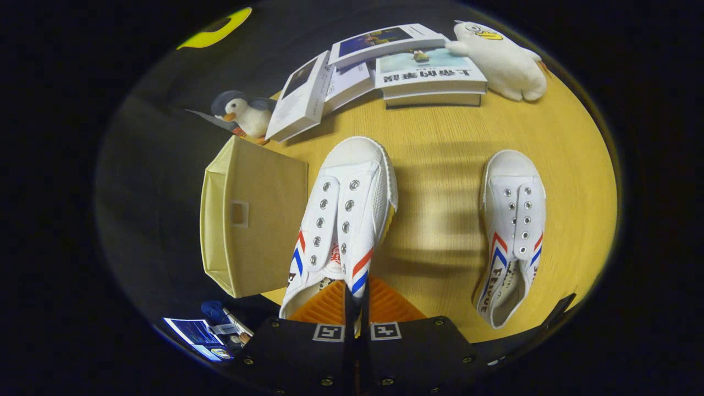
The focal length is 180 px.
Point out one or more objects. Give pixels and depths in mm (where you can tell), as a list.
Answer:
- small plush penguin (245,115): 357 mm
- white plush duck (503,58)
- storage box (247,220): 226 mm

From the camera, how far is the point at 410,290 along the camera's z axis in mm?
239

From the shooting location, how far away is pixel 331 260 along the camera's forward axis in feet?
0.47

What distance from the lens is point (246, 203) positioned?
8.96 inches

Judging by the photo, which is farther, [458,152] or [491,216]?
[458,152]

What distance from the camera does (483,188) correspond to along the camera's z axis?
0.612 feet

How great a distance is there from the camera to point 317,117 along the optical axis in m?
0.28

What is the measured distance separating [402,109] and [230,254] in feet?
1.26

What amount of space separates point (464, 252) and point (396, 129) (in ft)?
0.82

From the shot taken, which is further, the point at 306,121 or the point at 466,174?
the point at 306,121

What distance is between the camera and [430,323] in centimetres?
6.4

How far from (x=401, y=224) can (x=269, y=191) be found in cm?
21.8

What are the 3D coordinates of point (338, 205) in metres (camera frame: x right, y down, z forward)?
(-0.016, 0.001, 0.145)

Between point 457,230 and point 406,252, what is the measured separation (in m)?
0.08

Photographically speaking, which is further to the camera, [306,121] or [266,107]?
[266,107]

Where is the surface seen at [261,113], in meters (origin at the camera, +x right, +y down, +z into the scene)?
(-0.265, -0.291, 0.383)

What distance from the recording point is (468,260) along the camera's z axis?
8.10 inches

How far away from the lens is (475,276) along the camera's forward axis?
0.644ft
